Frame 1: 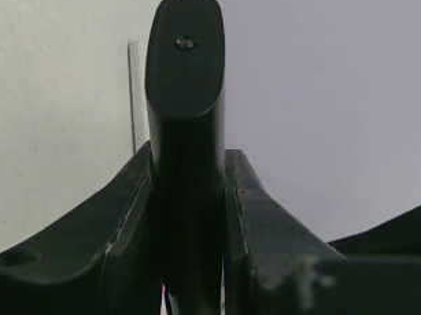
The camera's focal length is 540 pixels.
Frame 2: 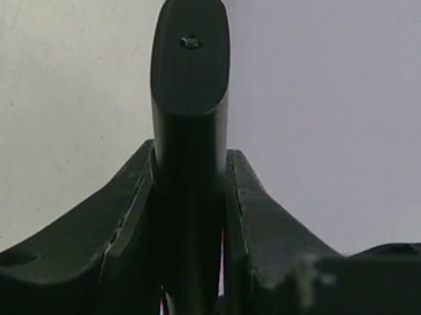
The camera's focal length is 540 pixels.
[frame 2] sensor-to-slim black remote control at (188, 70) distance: 9.3cm
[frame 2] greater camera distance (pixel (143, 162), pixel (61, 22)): Pixel (61, 22)
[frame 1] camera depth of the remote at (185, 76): 9.0cm
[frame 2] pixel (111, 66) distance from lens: 44.3cm
